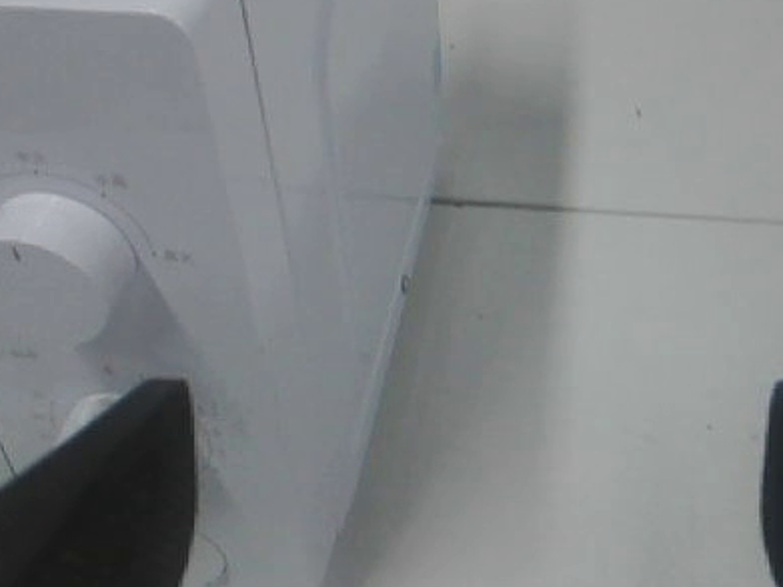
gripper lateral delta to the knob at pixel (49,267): left by 10 cm
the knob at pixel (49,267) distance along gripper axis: 12 cm
